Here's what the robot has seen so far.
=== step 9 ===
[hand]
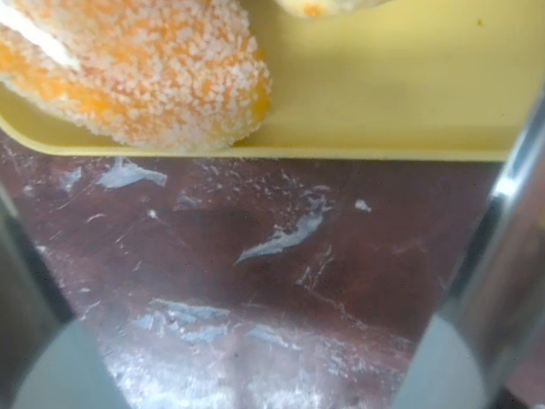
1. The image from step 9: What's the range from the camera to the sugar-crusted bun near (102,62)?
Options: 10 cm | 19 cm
10 cm
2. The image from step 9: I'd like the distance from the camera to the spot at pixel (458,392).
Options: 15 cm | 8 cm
8 cm
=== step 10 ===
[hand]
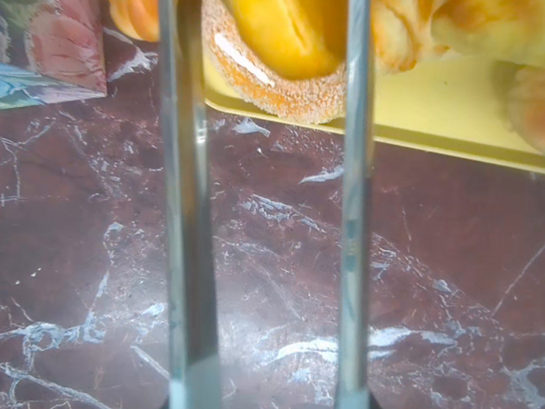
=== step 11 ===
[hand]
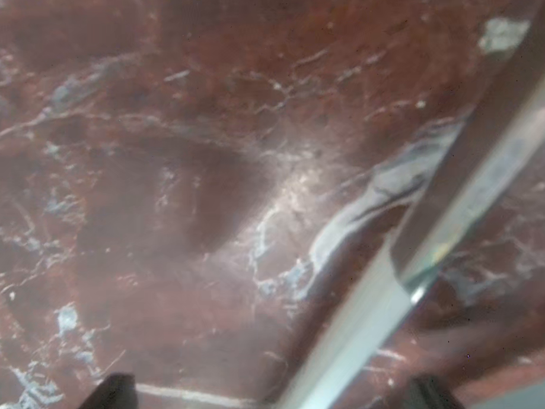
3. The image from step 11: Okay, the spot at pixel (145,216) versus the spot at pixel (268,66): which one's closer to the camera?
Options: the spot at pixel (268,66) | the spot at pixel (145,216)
the spot at pixel (268,66)
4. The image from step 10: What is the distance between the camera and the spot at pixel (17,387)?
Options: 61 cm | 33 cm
33 cm
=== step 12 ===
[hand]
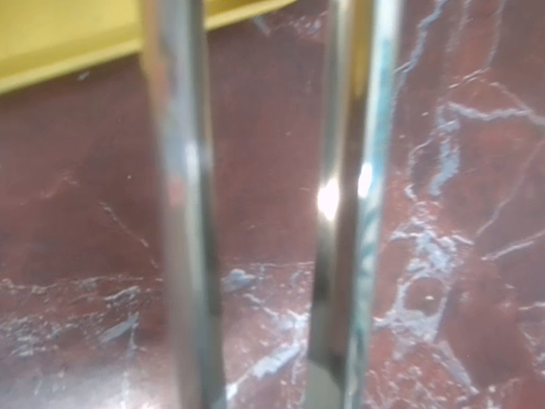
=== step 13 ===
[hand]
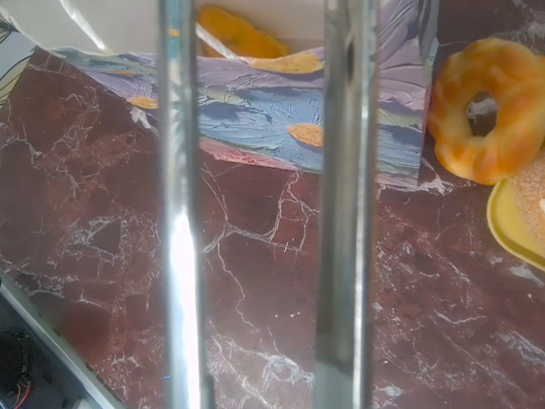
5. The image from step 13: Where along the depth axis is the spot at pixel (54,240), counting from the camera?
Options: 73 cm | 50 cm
50 cm
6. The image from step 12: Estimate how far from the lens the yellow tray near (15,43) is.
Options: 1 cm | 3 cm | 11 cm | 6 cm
11 cm
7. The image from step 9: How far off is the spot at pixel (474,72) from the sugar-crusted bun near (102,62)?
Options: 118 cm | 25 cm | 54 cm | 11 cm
11 cm
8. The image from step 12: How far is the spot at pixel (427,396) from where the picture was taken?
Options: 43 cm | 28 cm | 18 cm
18 cm
